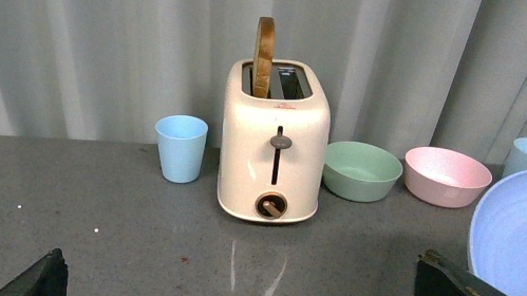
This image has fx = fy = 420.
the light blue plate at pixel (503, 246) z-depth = 31.2 cm
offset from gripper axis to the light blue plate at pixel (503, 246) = right 21.7 cm and down 13.2 cm
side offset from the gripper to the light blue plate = right 21.7 cm
